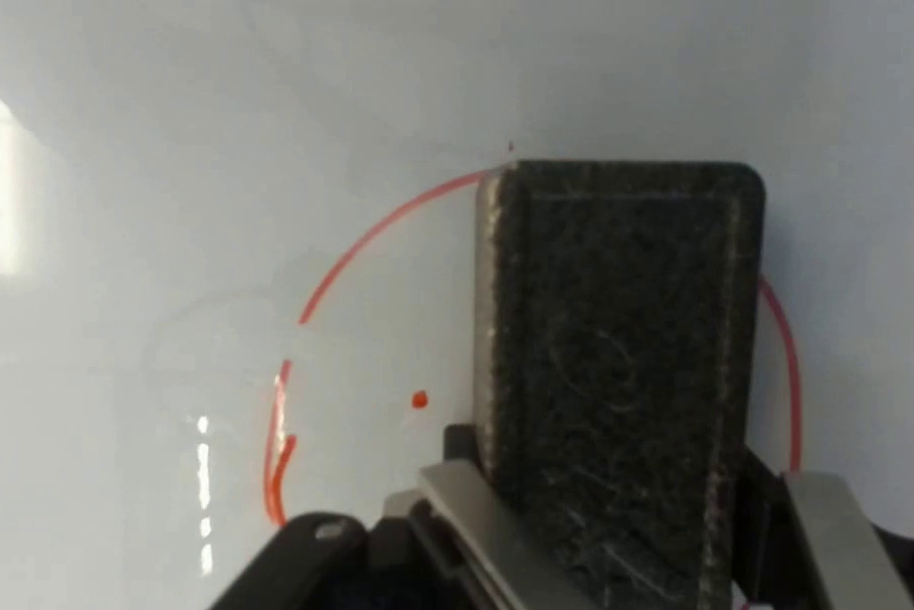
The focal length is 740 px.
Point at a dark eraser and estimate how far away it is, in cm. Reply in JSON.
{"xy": [619, 243], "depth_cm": 13.0}
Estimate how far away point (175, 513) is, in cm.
16.9
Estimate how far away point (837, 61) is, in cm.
16.3
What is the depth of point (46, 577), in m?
0.171
